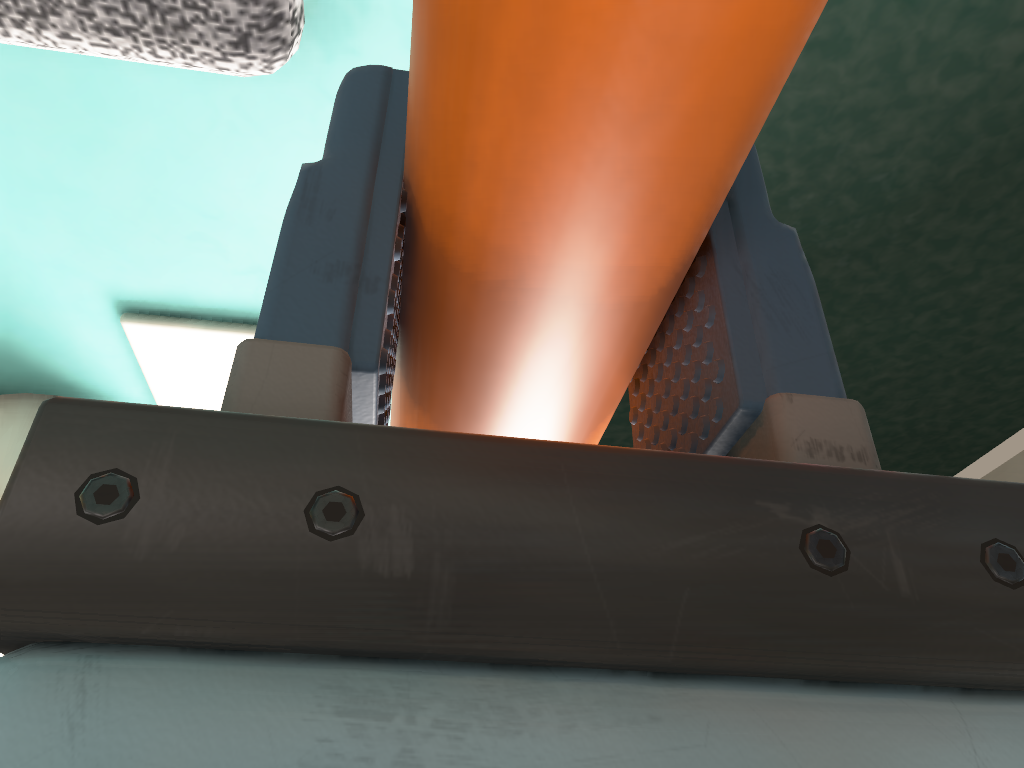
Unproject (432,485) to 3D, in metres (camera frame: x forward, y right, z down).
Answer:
(0.066, -0.007, 0.009)

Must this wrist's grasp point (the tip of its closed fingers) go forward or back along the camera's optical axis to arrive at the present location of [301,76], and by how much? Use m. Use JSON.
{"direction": "forward", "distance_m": 0.319}

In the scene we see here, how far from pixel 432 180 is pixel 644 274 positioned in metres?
0.03

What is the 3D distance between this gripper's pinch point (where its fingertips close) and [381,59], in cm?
35.3

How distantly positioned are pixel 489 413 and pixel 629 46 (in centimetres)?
6.0

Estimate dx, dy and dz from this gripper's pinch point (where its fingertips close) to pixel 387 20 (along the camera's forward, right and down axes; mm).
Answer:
(289, -71, -165)

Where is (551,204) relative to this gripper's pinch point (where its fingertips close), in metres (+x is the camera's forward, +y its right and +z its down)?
(-0.049, 0.001, 0.014)

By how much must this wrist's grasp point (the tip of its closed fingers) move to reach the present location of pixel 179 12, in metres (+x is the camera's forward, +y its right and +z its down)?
(0.223, -0.155, -0.137)

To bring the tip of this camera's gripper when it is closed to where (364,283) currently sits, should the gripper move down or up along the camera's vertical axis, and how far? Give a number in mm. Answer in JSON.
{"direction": "down", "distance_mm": 21}

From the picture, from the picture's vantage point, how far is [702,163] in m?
0.08

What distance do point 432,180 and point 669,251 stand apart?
0.091ft

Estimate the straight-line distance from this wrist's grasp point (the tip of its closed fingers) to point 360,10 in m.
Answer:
0.34

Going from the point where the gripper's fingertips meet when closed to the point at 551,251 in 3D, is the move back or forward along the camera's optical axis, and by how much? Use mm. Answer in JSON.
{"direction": "back", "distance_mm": 44}

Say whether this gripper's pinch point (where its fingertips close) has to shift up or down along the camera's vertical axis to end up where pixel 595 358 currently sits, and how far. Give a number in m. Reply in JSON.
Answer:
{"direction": "down", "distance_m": 0.029}

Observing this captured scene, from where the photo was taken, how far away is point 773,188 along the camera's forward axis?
5.057 feet

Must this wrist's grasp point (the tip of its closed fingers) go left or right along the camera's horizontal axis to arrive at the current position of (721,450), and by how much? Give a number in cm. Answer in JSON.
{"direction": "right", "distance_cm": 2.2}

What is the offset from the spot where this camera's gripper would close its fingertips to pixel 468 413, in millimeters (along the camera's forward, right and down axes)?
(-14, -10, 37)

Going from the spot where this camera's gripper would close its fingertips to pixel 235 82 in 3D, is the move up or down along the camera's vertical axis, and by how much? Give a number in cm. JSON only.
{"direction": "up", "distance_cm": 14.4}

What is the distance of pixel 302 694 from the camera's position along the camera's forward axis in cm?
5.5

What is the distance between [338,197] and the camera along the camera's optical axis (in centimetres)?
9.2
